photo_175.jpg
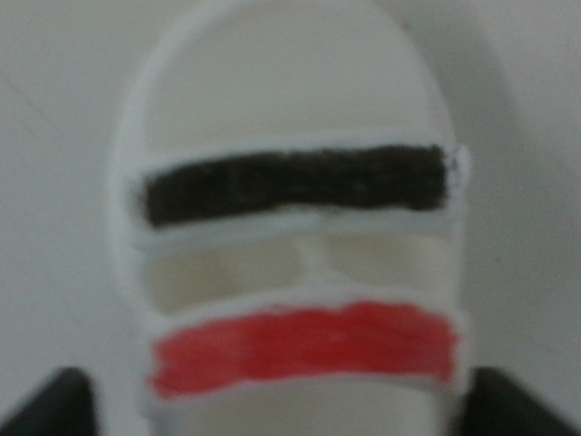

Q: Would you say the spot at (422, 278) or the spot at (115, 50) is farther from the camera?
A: spot at (115, 50)
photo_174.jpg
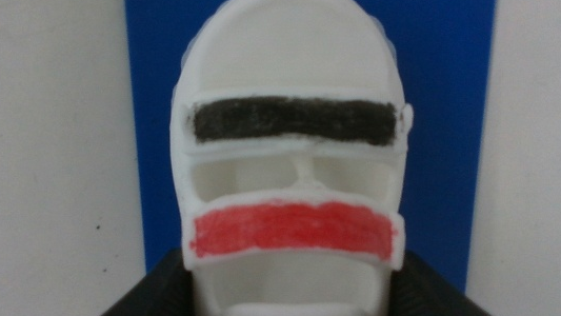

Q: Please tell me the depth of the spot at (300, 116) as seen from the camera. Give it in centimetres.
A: 9.1
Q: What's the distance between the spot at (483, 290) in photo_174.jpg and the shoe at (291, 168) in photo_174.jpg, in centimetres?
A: 9.2
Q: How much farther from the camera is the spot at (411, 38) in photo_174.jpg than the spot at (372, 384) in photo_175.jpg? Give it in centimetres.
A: 4.9
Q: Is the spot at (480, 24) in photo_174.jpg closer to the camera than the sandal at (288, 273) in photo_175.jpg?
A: No
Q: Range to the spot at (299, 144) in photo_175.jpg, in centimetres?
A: 8.9
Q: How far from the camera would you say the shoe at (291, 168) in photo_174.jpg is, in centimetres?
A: 9.2
